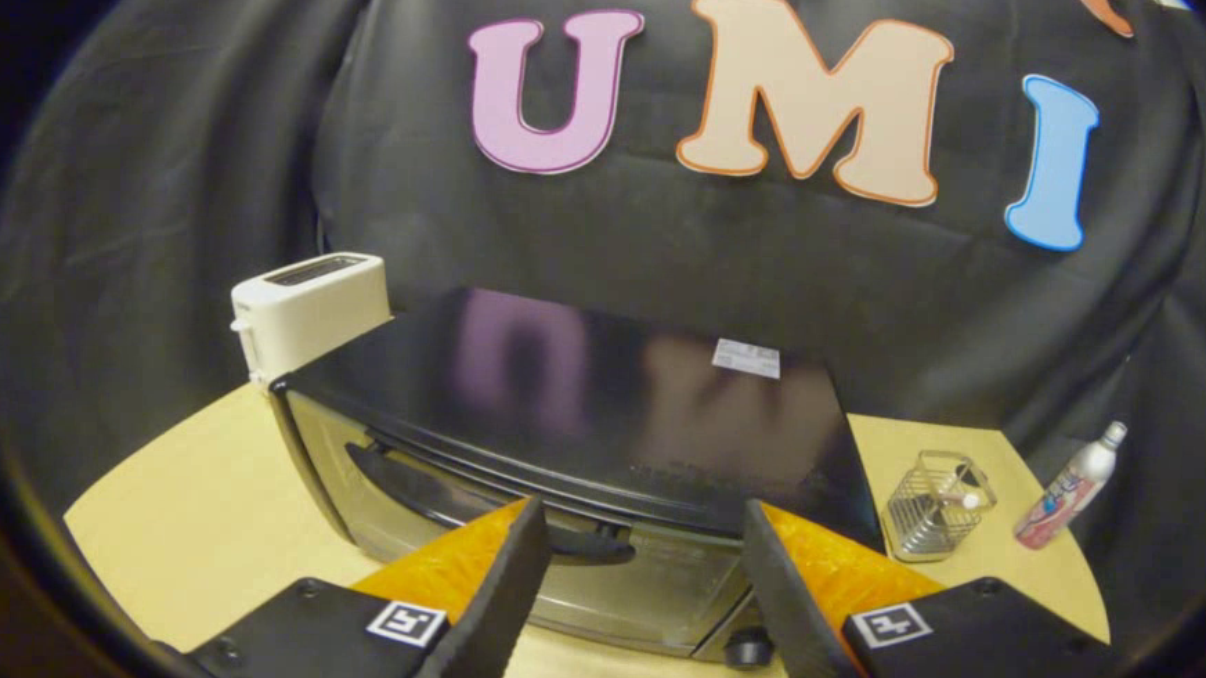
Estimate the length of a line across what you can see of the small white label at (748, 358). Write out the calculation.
Actual size ≈ 5.0 cm
Opposite edges: (715, 351), (780, 366)
Apparent size = √((780 − 715)² + (366 − 351)²) = 67 px
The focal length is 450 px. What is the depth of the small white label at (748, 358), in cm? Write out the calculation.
Depth = focal length × actual size ÷ apparent size = 450 × 5.0 ÷ 67 = 33.6 cm
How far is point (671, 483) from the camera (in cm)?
19.4
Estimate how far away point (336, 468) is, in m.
0.217
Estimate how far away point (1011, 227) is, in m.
0.501
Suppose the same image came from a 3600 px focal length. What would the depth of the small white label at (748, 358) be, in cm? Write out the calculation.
Depth = focal length × actual size ÷ apparent size = 3600 × 5.0 ÷ 67 = 268.7 cm
